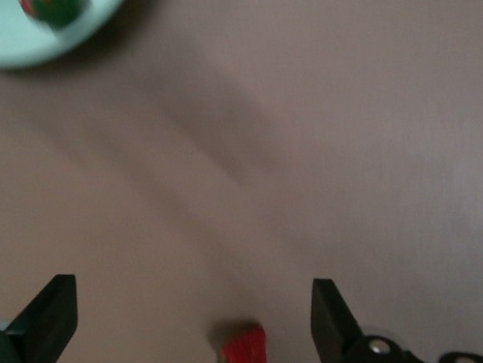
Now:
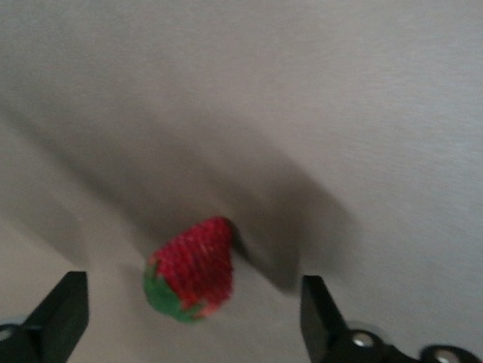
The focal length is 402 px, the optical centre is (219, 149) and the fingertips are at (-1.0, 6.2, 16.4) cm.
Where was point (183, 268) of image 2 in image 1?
[241, 362]
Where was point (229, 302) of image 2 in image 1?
out of view
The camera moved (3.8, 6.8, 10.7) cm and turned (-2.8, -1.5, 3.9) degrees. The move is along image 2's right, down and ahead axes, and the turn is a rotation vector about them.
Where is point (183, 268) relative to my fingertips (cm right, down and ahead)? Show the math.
Match in image 1: (241, 362)
Lens distortion: small
Corrected for the turn = (241, 362) rotated by (2.8, 1.5, -3.9) degrees = (264, 336)
Disparity in x = 264 - 183 = 81 px
Pixels from centre = 264 - 219 = 45 px
Depth = (focal length * move right - pixels from centre * move ahead) / disparity = (402 * 3.8 - 45 * 10.7) / 81 = (1527.6 - 481.5) / 81 = 1046.1 / 81 = 12.9 cm
Right of the camera = (x - centre x) * depth / focal length = (183 - 219) * 12.9 / 402 = -1.2 cm
Down from the camera = (y - centre y) * depth / focal length = (268 - 149) * 12.9 / 402 = 3.8 cm
Offset = (right, down, depth) - fingertips = (-1.2, 3.8, 12.9) - (-1.0, 6.2, 16.4) = (-0.2, -2.4, -3.5) cm
Would closing now pinch that exact spot? no
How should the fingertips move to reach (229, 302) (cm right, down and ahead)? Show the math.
Match in image 1: out of view, so can't triangulate
Depth by eye ~ 16.2 cm
Right of the camera = (x - centre x) * depth / focal length = (229 - 219) * 16.2 / 402 = 0.4 cm
Down from the camera = (y - centre y) * depth / focal length = (302 - 149) * 16.2 / 402 = 6.2 cm
Offset = (right, down, depth) - fingertips = (0.4, 6.2, 16.2) - (-1.0, 6.2, 16.4) = (1.4, 0.0, -0.2) cm
Would closing now pinch that exact spot? yes
